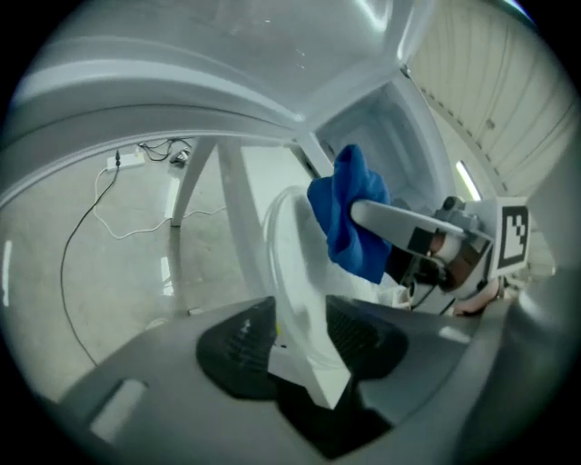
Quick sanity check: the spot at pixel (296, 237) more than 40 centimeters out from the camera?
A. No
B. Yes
A.

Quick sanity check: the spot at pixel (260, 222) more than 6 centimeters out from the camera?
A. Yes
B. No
A.

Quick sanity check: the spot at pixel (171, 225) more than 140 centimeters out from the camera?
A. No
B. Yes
A.

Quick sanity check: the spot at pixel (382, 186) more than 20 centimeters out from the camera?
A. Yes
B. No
B.

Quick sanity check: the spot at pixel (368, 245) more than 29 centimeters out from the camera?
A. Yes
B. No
B.

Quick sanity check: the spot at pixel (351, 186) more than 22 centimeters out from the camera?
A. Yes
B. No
B.

